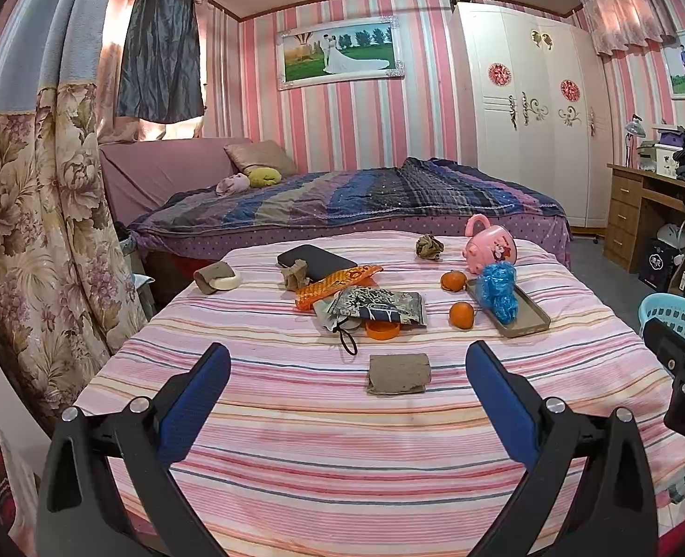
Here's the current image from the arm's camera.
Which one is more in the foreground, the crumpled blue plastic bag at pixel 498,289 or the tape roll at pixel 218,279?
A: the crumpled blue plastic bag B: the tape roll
A

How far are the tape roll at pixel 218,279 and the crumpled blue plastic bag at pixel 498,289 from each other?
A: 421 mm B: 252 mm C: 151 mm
A

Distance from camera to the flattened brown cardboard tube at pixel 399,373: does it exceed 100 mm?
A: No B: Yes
B

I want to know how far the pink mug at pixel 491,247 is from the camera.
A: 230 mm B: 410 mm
B

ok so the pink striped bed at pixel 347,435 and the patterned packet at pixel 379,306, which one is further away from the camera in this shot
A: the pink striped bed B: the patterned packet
B

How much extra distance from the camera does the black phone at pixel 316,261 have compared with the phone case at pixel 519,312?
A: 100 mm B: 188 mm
B

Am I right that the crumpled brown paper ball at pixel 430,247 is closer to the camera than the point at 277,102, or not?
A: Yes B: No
A

